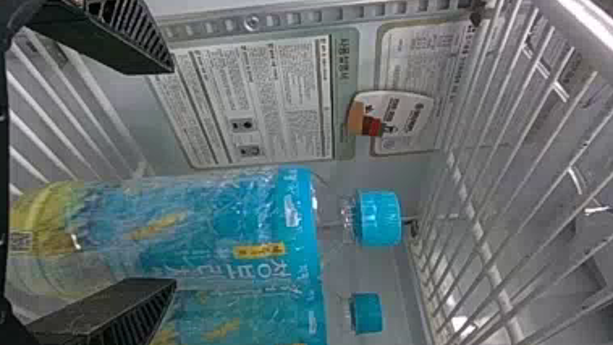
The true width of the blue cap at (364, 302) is 2.3 centimeters.
